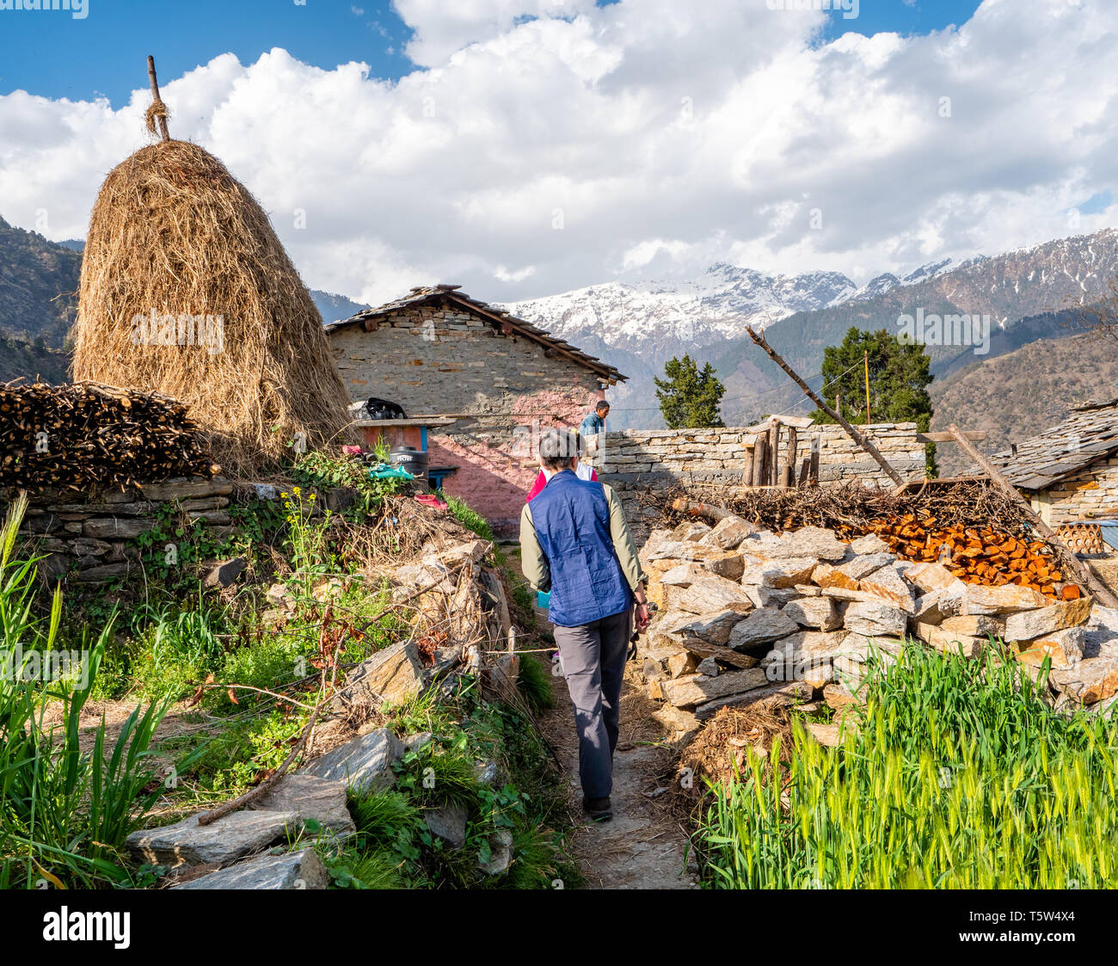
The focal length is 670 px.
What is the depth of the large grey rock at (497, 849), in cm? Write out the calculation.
Edges: (507, 830), (490, 875)
Actual size ~ 21.0 cm
Size in pixels = sqrt((507 - 490)**2 + (875 - 830)**2) = 48 px
Depth = focal length * actual size / size in pixels = 670 * 21.0 / 48 = 293.1 cm
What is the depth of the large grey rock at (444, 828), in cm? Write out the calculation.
Edges: (455, 804), (455, 849)
Actual size ~ 19.2 cm
Size in pixels = 849 - 804 = 45 px
Depth = focal length * actual size / size in pixels = 670 * 19.2 / 45 = 285.9 cm
